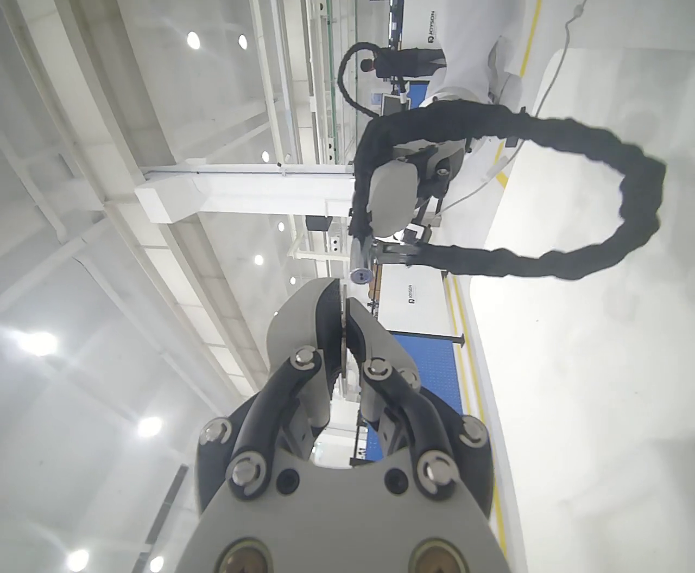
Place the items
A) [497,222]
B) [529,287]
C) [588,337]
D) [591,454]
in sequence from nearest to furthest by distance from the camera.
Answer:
[591,454]
[588,337]
[529,287]
[497,222]

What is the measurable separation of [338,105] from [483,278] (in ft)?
19.621

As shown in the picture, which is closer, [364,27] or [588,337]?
[588,337]

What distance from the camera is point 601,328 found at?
0.987ft

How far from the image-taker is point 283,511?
2.13 inches

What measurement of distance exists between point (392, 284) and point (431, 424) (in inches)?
142.33

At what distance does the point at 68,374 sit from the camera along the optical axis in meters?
3.096

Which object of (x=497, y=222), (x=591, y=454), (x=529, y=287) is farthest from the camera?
(x=497, y=222)

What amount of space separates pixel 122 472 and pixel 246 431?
5690 millimetres

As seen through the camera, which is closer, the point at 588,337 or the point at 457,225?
the point at 588,337

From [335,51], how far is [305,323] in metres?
6.581

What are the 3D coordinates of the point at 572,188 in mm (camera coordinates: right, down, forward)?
(350, -171, 376)

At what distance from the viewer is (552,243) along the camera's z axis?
1.371 feet

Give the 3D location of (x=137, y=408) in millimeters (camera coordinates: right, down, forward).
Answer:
(-3293, 1746, 3942)

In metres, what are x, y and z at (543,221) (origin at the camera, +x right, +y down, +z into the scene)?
(0.356, -0.139, 0.447)

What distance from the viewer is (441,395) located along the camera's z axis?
2.636 m

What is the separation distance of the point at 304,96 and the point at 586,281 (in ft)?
20.624

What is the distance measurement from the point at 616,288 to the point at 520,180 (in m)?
0.360

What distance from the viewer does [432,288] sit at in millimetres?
3544

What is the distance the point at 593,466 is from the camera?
276mm

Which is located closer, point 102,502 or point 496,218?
point 496,218

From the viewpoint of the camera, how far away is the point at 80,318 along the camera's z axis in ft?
10.533

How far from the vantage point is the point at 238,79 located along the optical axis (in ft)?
14.186
